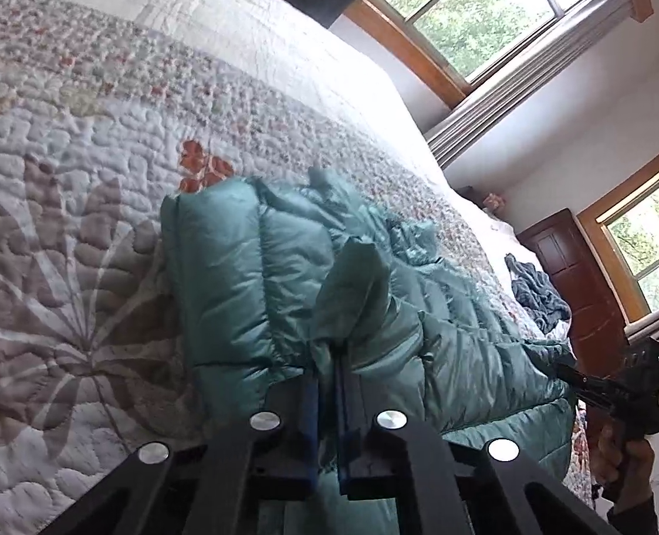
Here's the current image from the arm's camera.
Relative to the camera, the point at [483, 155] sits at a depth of 244.4 centimetres.
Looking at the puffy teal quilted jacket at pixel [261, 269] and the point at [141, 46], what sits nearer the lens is the puffy teal quilted jacket at pixel [261, 269].
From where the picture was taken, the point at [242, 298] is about 17.4 centimetres away.
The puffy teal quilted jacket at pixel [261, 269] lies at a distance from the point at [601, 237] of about 287.1 centimetres.
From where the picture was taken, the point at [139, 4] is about 34.0 centimetres away.
